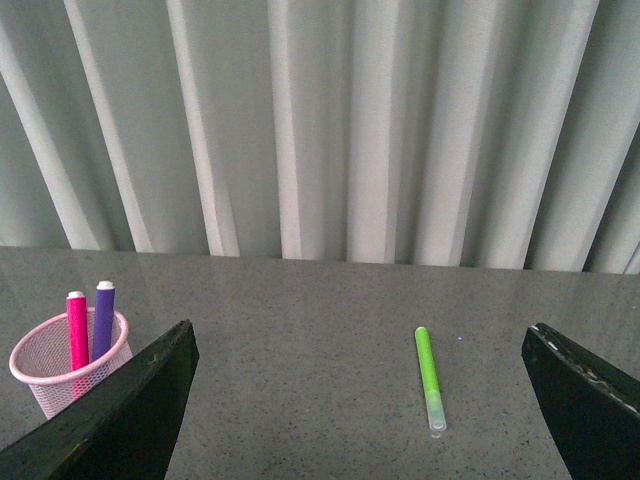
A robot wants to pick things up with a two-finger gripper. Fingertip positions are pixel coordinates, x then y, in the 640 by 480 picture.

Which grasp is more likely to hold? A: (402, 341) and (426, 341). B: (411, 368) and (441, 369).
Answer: B

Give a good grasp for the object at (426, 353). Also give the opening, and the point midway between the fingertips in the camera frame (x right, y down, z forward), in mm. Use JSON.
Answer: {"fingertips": [[409, 375], [444, 376]], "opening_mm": 37, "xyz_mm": [115, 141, 428]}

